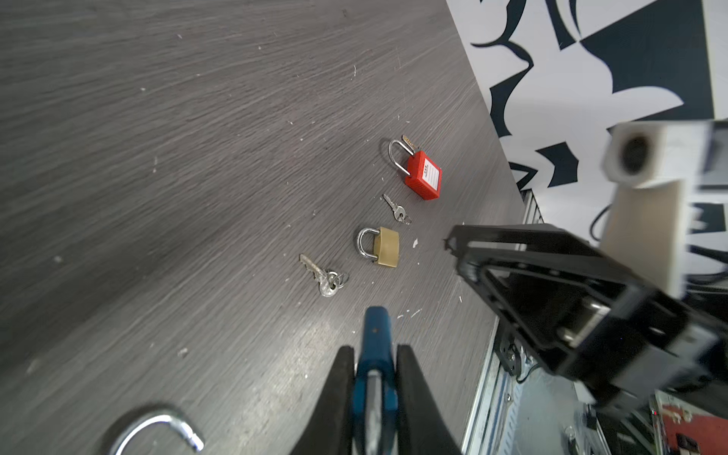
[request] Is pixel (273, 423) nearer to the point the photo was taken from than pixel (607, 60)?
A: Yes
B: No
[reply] A
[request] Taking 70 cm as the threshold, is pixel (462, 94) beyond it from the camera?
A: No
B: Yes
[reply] A
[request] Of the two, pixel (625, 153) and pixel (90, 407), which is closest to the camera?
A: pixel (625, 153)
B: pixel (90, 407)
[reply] B
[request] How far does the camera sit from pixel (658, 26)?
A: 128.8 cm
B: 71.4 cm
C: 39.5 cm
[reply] C
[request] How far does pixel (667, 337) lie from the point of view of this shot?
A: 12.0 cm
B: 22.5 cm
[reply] A
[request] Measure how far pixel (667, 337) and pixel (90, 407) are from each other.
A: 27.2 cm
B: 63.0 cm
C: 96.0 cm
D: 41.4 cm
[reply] A
